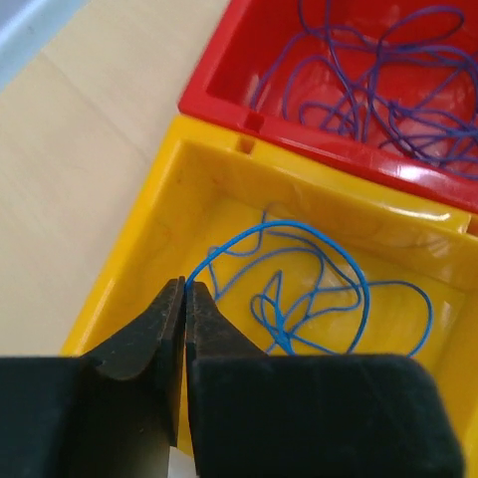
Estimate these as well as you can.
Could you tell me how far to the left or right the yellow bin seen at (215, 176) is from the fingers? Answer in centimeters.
1.3 centimetres to the right
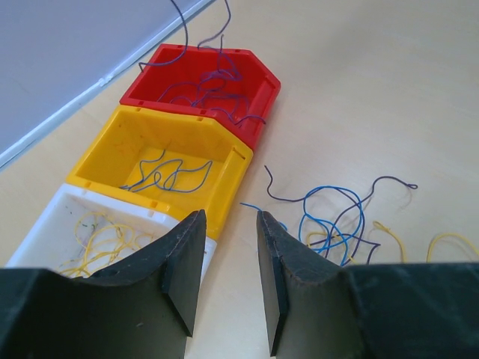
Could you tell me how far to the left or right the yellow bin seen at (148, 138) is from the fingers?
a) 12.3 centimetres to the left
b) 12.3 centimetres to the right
a)
